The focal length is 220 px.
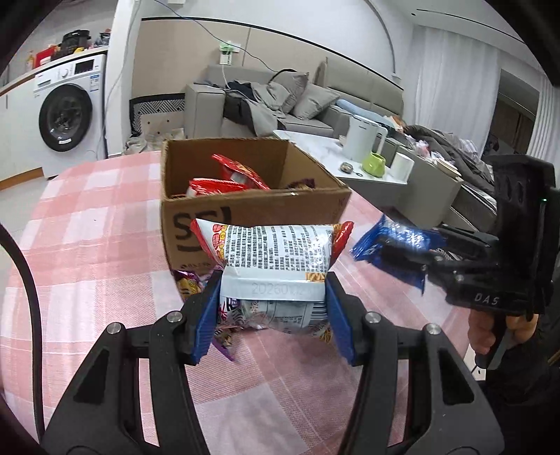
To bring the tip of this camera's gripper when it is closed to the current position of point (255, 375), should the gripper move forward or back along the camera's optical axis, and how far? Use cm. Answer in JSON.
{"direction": "forward", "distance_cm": 4.0}

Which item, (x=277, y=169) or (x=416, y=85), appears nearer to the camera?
(x=277, y=169)

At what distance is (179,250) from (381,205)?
1.156m

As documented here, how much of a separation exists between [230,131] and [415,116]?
11.433 ft

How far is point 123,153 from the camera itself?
4.674 ft

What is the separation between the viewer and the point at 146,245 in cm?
27.2

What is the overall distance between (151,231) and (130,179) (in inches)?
7.70

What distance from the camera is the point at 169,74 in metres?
1.720

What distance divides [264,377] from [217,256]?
14.9cm

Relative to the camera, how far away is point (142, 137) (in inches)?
74.36

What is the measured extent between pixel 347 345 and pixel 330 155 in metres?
1.172

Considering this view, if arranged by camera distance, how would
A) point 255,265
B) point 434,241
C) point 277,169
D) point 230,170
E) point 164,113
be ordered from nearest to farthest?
point 255,265 < point 434,241 < point 230,170 < point 277,169 < point 164,113

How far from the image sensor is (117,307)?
7.28 inches

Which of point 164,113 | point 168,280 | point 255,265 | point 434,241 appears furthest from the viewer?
point 164,113

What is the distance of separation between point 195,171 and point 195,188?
0.362ft

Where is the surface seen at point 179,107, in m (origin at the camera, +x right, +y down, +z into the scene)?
(-1.040, -1.228, 1.959)

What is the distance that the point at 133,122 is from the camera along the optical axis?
1.796 metres

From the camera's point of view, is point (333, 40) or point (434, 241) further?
point (333, 40)

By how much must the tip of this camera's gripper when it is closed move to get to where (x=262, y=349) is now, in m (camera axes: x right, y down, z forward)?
(-0.013, 0.101, 0.064)

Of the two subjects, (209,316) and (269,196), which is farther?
(269,196)

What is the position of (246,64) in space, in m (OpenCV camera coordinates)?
(-0.330, -1.809, 2.018)

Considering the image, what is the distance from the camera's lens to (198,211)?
0.645ft

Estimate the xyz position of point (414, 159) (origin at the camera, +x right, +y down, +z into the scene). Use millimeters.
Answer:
(927, -401, 1166)

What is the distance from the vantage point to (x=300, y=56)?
2.178 meters

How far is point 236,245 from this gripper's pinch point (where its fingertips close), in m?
0.034

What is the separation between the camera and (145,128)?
1.907 metres

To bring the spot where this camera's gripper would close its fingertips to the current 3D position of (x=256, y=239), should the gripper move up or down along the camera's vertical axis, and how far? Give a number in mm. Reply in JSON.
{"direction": "up", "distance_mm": 24}
